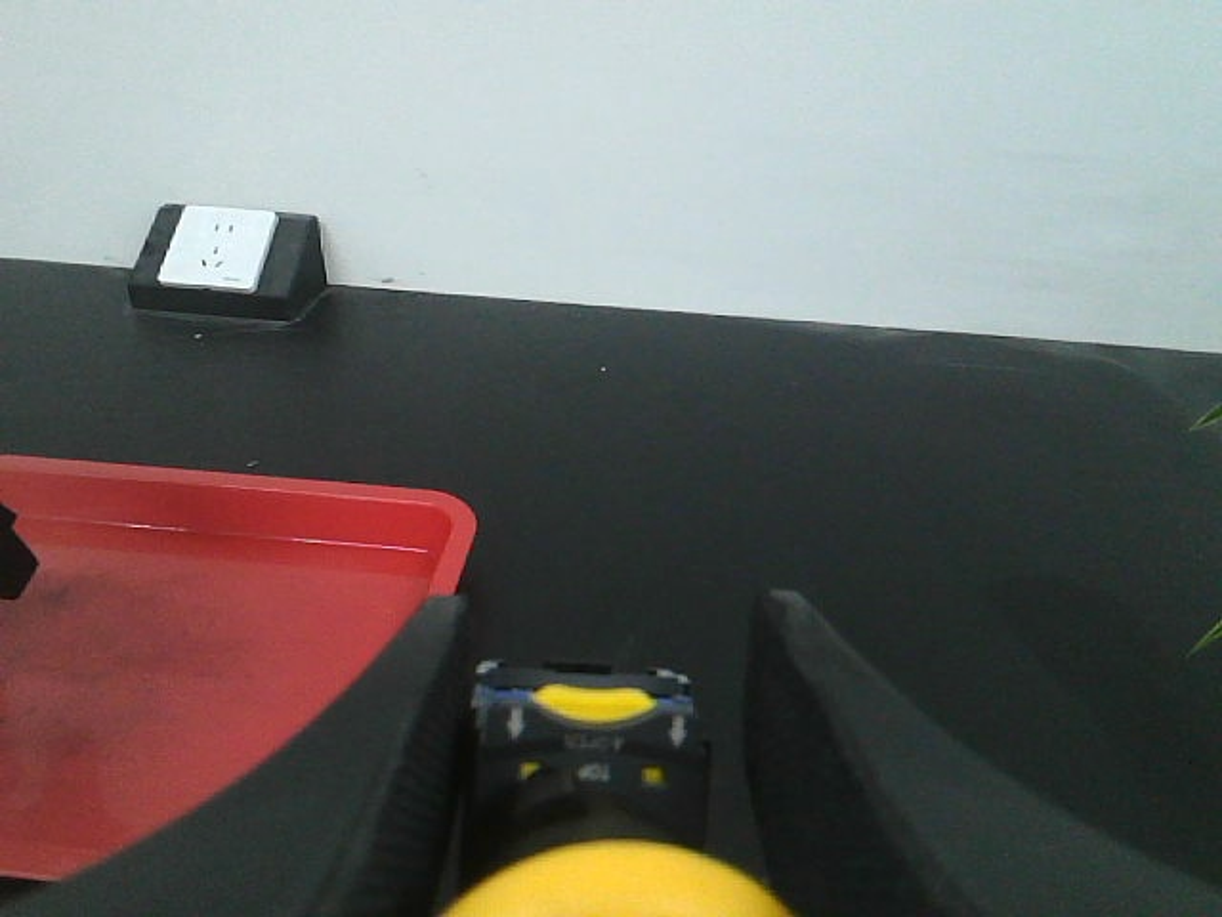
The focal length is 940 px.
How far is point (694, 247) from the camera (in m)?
0.868
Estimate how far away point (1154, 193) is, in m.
0.804
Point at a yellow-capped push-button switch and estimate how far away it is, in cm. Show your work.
Pixel: (587, 705)
Edge pixels: (537, 701), (651, 707)
Span in pixels = sqrt((651 - 537)^2 + (707 - 701)^2) = 114 px
Real span ≈ 1.3 cm
Distance from the camera = focal length * real span / span in pixels = 940 * 1.3 / 114 = 10.7 cm
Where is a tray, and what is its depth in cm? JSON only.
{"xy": [201, 610], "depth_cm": 52.4}
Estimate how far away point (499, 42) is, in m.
0.788
